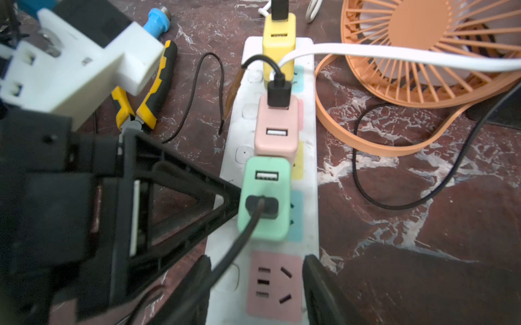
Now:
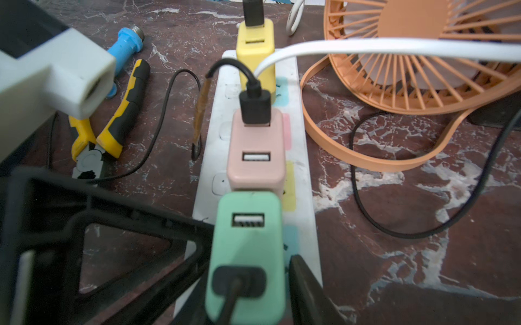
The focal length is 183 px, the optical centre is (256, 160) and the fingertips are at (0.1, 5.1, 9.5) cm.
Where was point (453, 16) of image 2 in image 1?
[454, 23]
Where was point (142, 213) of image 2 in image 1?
[191, 169]
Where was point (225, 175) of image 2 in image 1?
[248, 146]
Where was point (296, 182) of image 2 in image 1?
[305, 158]
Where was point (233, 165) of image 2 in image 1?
[259, 136]
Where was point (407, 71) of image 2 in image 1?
[411, 68]
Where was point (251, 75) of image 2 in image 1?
[278, 69]
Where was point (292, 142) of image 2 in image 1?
[304, 124]
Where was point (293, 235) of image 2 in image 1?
[298, 198]
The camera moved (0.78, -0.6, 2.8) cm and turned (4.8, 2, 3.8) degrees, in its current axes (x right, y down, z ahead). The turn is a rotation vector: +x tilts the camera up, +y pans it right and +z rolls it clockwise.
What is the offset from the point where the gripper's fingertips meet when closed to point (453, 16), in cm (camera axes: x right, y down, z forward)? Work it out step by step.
Same point in image 1: (454, 23)
Lens distortion: small
With the camera's turn undone = (454, 23) rotated by (-4.8, -2, -3.8) degrees = (422, 38)
Disparity in x = 422 − 453 = -31 px
Pixels from centre = 422 − 256 = 166 px
Depth = (focal length × move right − pixels from centre × move ahead) ÷ disparity = (183 × 0.78 − 166 × 2.8) ÷ (-31) = (142.74 − 464.8) ÷ (-31) = -322.06 ÷ (-31) = 10.4 cm
Right of the camera ≈ 11.3 cm
Down from the camera ≈ -7.7 cm
Offset = (right, down, depth) − fingertips = (11.3, -7.7, 10.4) − (0.1, 5.1, 9.5) = (11.2, -12.8, 0.9) cm
If I closed now, would that point be between the fingertips? no
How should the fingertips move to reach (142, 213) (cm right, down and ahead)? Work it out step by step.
Same point in image 1: (191, 169)
Lens distortion: small
With the camera's turn undone = (191, 169) rotated by (-4.8, -2, -3.8) degrees = (184, 189)
Disparity in x = 184 − 142 = 42 px
Pixels from centre = 184 − 256 = -72 px
Depth = (focal length × move right − pixels from centre × move ahead) ÷ disparity = (183 × 0.78 − (-72) × 2.8) ÷ 42 = (142.74 − (-201.6)) ÷ 42 = 344.34 ÷ 42 = 8.2 cm
Right of the camera ≈ -5.1 cm
Down from the camera ≈ 2.2 cm
Offset = (right, down, depth) − fingertips = (-5.1, 2.2, 8.2) − (0.1, 5.1, 9.5) = (-5.2, -2.9, -1.3) cm
If I closed now, would that point be between the fingertips? no
